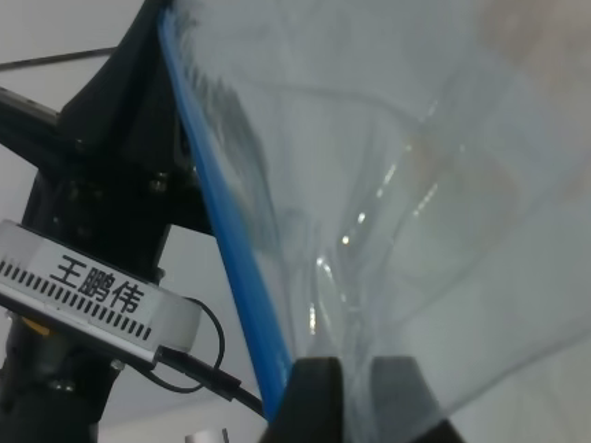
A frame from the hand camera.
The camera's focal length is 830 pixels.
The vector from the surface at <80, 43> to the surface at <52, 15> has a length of 3.1 centimeters.
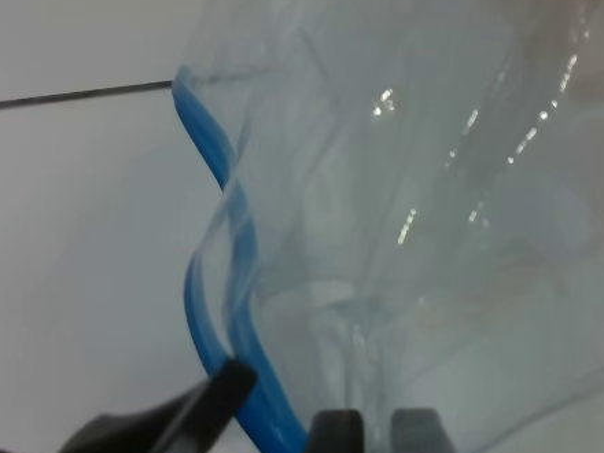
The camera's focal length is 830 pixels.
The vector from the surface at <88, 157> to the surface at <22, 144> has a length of 4.6 centimeters.
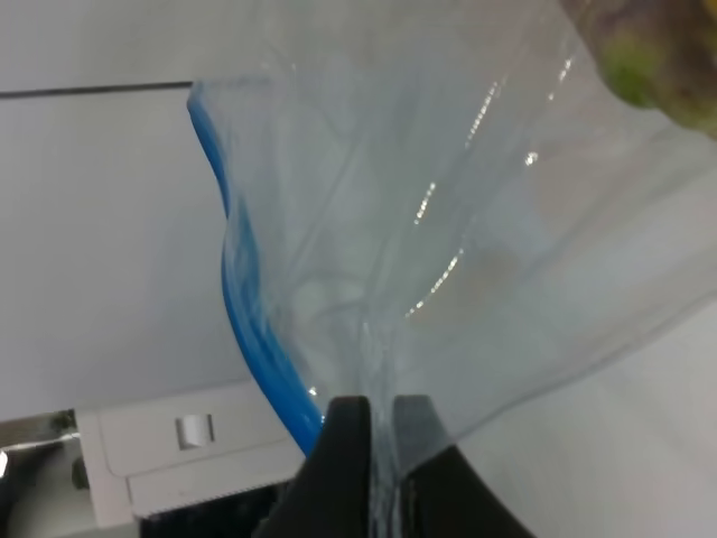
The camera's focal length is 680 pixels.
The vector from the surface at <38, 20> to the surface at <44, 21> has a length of 0.4 centimeters.
